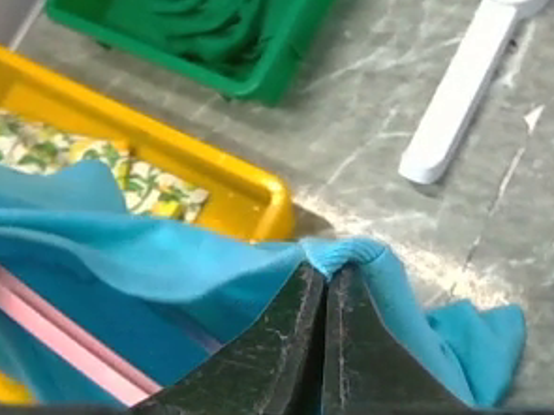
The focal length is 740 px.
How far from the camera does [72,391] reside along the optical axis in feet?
0.849

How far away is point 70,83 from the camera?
0.650 metres

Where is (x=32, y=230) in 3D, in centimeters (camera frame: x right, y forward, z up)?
(-8.6, 27.3, -0.8)

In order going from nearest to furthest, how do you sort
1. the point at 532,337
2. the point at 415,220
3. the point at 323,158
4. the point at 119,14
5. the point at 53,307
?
the point at 53,307
the point at 532,337
the point at 415,220
the point at 323,158
the point at 119,14

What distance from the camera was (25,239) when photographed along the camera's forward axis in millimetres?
269

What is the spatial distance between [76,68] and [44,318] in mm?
527

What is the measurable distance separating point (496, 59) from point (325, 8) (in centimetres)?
16.1

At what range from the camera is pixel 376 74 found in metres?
0.614

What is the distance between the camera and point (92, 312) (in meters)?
0.270

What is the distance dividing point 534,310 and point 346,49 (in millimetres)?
271

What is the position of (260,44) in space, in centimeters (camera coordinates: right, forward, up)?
(-1.3, 62.8, 13.9)

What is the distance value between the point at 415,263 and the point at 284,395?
1.594 ft

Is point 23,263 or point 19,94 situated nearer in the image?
point 23,263

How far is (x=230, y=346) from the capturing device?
99 mm

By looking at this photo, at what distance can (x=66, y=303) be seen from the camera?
27.1cm

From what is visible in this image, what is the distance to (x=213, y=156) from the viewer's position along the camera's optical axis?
0.576 m

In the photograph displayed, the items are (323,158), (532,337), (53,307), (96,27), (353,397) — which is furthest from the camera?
(96,27)

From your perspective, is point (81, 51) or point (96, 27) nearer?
point (96, 27)

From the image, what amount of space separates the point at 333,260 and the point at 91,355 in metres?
0.129

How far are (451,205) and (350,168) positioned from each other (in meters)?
0.090

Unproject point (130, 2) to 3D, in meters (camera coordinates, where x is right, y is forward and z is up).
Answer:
(-0.140, 0.724, 0.198)

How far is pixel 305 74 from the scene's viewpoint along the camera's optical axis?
2.097 ft

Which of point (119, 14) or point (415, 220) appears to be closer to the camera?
point (415, 220)
